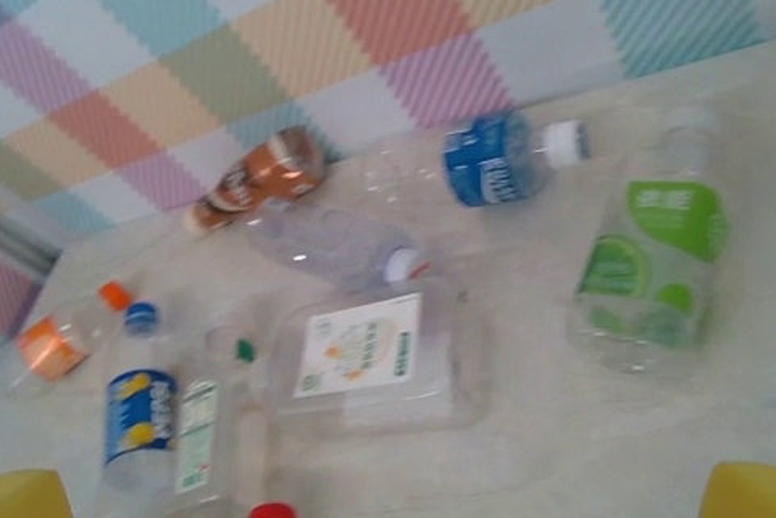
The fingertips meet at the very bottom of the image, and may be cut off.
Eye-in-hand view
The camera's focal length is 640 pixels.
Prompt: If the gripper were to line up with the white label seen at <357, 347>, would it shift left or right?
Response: left

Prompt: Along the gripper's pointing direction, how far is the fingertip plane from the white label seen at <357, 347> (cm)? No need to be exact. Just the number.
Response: 27

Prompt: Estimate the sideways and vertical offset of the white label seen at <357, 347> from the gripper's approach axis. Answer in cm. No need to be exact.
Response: left by 1; down by 15

